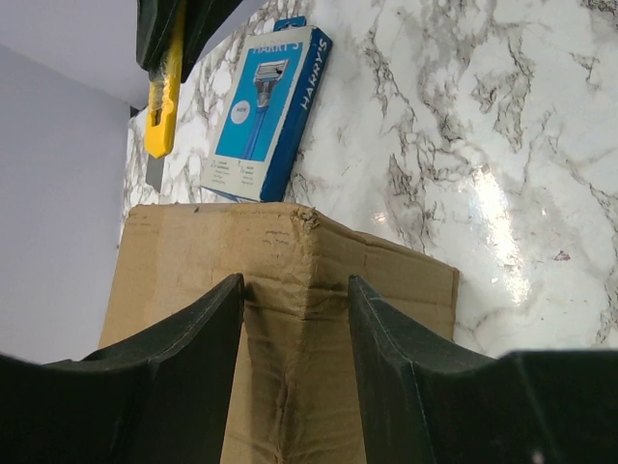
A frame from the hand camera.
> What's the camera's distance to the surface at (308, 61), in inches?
Around 15.2 inches.
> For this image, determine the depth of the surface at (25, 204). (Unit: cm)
About 54.0 centimeters from the camera.
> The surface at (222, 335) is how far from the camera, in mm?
Somewhere near 113 millimeters.
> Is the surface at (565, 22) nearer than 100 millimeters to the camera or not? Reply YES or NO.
NO
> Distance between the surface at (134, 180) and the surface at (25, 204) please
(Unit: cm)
About 15.9 centimeters.
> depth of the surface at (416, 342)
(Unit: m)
0.082 meters or so.
